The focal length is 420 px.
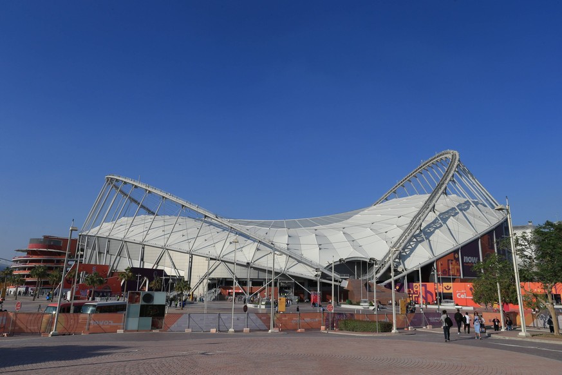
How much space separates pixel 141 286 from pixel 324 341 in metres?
61.2

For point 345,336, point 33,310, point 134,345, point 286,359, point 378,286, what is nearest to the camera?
point 286,359

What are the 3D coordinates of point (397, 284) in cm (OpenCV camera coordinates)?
(2116, 1759, 7569)

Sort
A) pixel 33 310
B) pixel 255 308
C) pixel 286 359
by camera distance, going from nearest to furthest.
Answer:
pixel 286 359 → pixel 33 310 → pixel 255 308

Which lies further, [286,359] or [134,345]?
[134,345]

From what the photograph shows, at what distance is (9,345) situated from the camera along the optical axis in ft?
63.9

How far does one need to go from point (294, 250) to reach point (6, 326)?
180 feet

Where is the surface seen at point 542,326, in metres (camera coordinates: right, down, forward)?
(20.12, 10.68, 32.09)

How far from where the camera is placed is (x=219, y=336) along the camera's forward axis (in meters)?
25.5

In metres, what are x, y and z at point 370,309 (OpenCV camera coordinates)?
(12.04, 16.42, 56.09)

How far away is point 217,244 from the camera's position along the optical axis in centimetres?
7925

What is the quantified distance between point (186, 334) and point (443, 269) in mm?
60297

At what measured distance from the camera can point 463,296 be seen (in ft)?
211

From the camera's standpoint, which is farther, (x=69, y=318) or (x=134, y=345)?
(x=69, y=318)

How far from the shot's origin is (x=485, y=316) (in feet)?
123

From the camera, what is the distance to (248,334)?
88.1ft

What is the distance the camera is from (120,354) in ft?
52.7

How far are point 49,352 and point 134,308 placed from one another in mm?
11037

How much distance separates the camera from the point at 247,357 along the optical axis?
15484mm

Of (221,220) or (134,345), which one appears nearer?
(134,345)

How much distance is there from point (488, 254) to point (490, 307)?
945 inches

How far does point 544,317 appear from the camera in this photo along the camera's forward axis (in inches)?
1260

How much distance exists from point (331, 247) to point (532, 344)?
5779 cm
